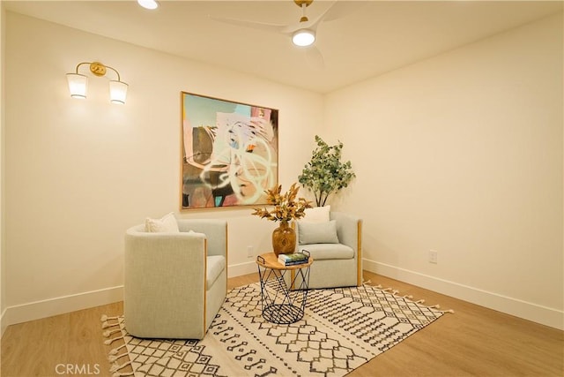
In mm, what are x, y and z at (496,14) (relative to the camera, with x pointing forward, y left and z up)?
(2471, -1811, 1465)

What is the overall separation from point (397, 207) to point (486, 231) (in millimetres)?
994

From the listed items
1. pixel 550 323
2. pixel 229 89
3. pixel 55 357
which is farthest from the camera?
pixel 229 89

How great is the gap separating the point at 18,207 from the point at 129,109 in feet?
4.23

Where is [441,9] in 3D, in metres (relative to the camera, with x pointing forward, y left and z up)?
(2.40, -1.31, 1.47)

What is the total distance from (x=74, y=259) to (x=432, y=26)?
393cm

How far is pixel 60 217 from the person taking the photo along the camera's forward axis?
2676mm

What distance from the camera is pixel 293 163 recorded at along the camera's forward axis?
432 cm

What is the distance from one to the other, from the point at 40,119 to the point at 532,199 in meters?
4.39

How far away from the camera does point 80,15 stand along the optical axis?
2510mm

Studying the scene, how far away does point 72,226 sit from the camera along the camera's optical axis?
2729mm

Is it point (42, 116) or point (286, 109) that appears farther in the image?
point (286, 109)

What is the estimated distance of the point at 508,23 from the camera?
2.61m

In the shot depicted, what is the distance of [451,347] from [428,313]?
543mm

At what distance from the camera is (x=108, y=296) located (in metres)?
2.90

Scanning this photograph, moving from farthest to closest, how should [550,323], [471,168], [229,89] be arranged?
1. [229,89]
2. [471,168]
3. [550,323]

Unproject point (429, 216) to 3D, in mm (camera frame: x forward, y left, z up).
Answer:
(3324, -1676, -320)

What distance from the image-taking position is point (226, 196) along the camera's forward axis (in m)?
3.62

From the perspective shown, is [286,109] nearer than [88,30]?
No

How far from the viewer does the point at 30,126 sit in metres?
2.54

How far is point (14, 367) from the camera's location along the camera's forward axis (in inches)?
73.7

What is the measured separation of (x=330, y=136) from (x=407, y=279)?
2.31m

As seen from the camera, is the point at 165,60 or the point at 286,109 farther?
the point at 286,109
